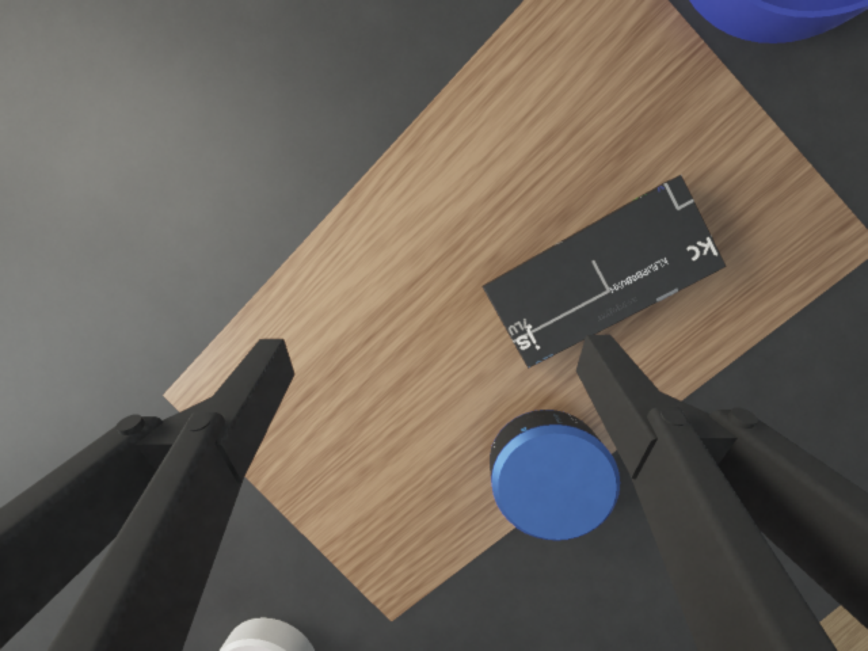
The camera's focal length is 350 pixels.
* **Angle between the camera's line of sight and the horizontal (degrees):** 80
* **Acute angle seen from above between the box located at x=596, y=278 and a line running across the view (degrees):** 30
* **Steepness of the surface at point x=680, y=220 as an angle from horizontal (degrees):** 0
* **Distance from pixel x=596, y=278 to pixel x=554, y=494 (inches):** 6
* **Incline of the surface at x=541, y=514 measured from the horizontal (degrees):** 0
